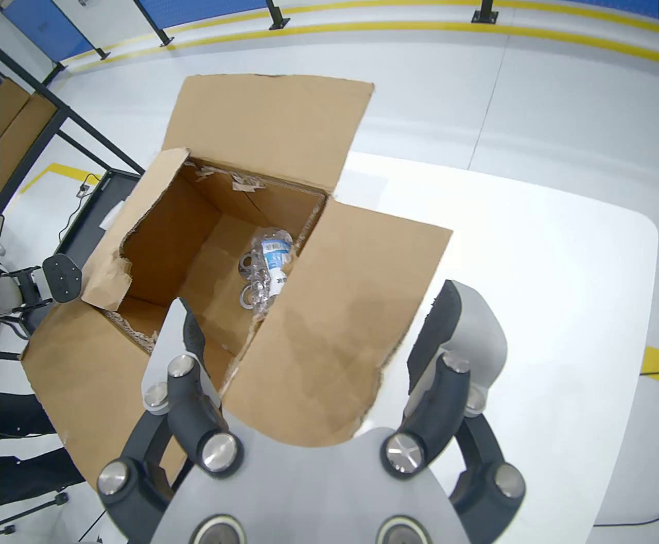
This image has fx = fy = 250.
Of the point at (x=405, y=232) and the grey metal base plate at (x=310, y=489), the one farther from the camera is the point at (x=405, y=232).
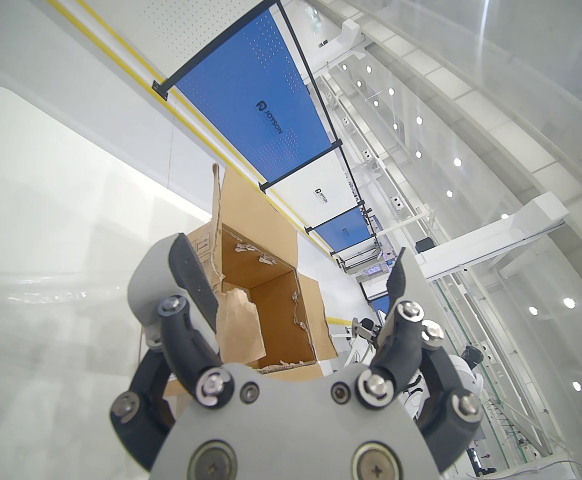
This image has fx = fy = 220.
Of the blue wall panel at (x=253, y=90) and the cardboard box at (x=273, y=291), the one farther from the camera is the blue wall panel.
